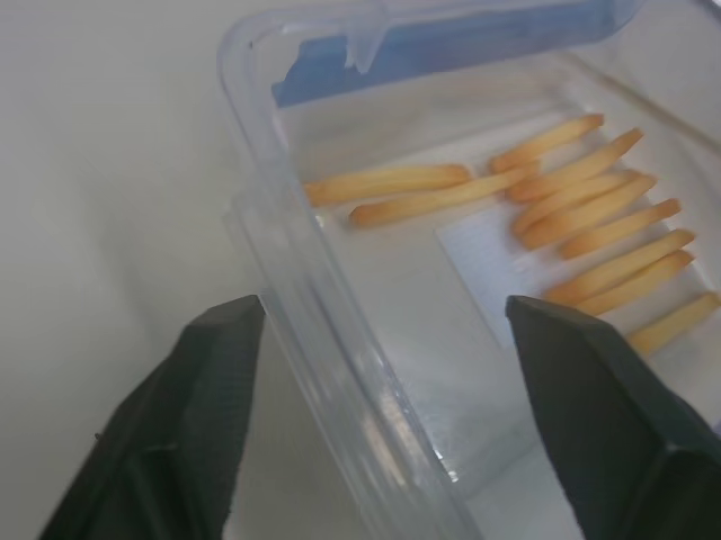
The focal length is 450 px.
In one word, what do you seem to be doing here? Grasping
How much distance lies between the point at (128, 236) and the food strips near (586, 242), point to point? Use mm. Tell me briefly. Roughly 164mm.
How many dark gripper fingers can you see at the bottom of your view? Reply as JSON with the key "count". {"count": 2}
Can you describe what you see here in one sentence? Two dark gripper fingers are over a clear plastic container, with yellow-orange strips that look like fries visible inside its rim, on a pale surface.
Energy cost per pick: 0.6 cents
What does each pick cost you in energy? Each pick costs 0.6 cents in energy.
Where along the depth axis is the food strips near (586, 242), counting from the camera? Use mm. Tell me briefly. Depth: 174mm.
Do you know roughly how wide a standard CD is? About 12 centimetres
